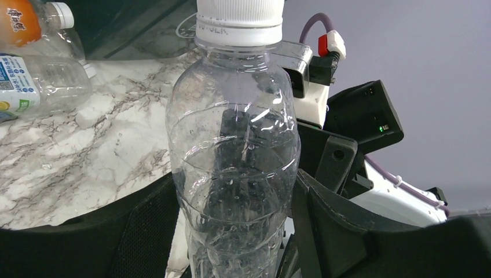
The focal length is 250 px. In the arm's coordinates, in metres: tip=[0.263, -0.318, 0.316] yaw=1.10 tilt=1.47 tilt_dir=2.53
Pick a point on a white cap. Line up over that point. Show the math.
White cap: at (240, 20)
Spot straight below the gripper: (32, 231)
Offset right in the image ≈ -0.066 m (as if seen from straight overhead; perspective puts the point's pixel right of the landing spot)
Offset up in the image ≈ 0.022 m
Image right, in the arm's axes = (cos(yaw), sin(yaw)) = (cos(1.10), sin(1.10)) = (0.454, 0.891)
Image up, in the arm's axes = (-sin(yaw), cos(yaw)) = (-0.891, 0.454)
Move = offset right × image right + offset up × image up = -0.066 × (0.454, 0.891) + 0.022 × (-0.891, 0.454) = (-0.050, -0.049) m
New position = tip + move = (0.263, -0.318) + (-0.050, -0.049) = (0.213, -0.367) m
Distance to move = √((-0.050)² + (-0.049)²) = 0.070 m
Lined up already (within 0.02 m)? 0.070 ≥ 0.02, so no
